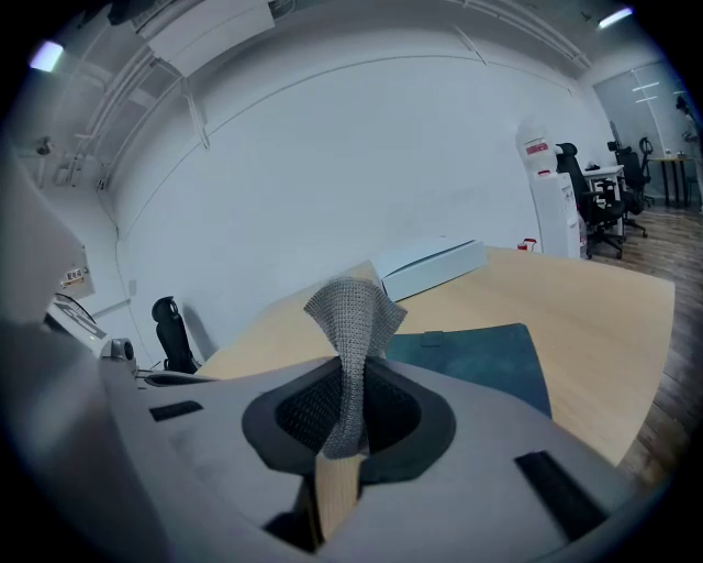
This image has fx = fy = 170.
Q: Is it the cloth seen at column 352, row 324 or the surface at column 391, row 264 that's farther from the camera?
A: surface at column 391, row 264
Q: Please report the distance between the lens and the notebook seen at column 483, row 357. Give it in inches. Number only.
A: 4.9
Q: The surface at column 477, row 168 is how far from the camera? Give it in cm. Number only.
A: 88.1
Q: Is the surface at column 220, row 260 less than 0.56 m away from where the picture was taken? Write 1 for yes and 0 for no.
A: 0
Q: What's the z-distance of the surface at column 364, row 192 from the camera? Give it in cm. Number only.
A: 93.0
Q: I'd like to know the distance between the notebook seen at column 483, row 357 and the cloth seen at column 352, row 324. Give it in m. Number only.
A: 0.133
